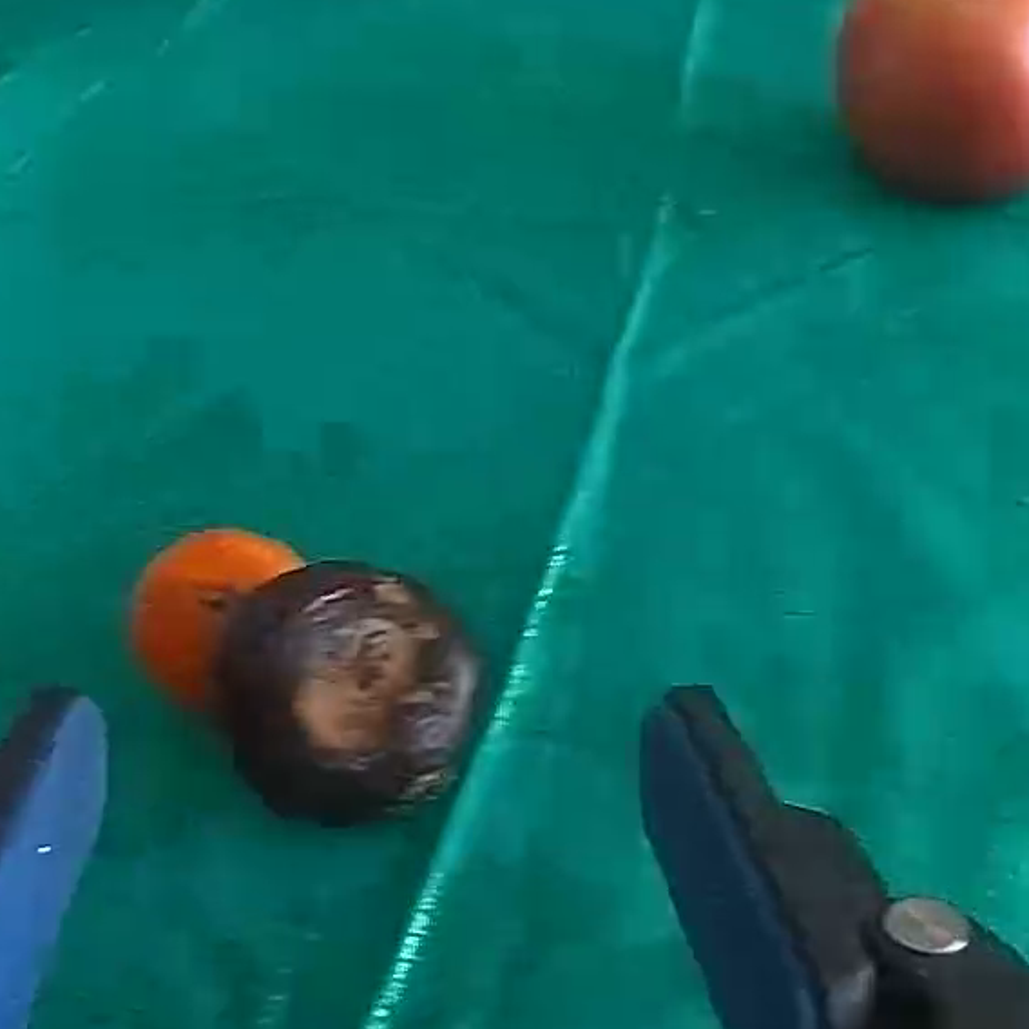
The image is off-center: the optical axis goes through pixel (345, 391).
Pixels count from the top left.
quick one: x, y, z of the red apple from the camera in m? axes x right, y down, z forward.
[0.131, -0.082, 0.213]
